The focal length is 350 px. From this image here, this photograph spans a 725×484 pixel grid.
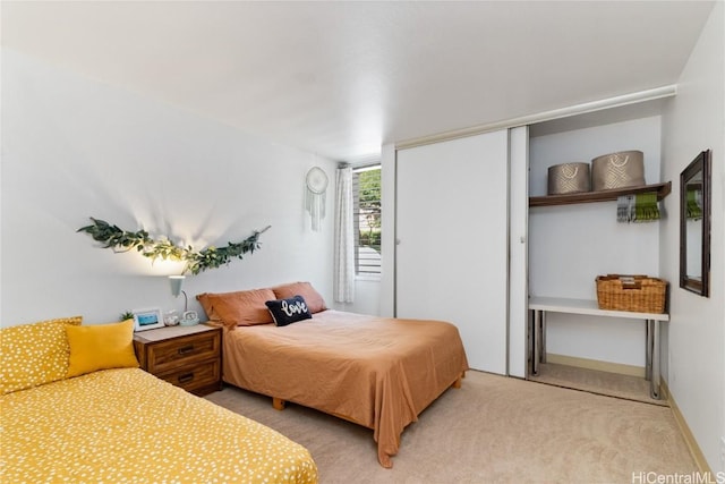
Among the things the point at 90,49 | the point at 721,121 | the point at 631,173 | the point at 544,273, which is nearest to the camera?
the point at 721,121

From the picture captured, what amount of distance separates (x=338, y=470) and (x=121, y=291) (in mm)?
2232

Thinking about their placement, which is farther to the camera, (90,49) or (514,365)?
(514,365)

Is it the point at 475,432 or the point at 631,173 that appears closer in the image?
the point at 475,432

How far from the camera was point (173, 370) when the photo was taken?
276cm

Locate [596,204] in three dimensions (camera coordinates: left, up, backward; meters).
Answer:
(-2.46, 0.39, -3.67)

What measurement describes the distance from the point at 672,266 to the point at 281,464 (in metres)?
3.32

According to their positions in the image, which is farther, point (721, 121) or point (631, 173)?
point (631, 173)

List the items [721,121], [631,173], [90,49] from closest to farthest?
1. [721,121]
2. [90,49]
3. [631,173]

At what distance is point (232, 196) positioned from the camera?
379 cm

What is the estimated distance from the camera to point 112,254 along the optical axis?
283cm

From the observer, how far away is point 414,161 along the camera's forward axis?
413cm

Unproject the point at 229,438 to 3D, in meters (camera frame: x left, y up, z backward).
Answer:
(0.56, -0.82, -1.45)

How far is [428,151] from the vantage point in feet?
13.2

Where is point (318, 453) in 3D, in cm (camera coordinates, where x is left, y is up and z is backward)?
(27, -133, -218)

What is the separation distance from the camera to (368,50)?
7.38 ft

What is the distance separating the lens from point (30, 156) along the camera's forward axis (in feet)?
7.92

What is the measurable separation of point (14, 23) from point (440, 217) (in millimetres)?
3620

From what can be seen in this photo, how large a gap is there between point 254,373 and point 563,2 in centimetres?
321

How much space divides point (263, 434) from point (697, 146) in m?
3.04

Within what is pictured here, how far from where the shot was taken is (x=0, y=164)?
7.51 feet

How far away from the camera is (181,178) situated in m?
3.32

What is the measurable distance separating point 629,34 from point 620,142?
1.77 meters
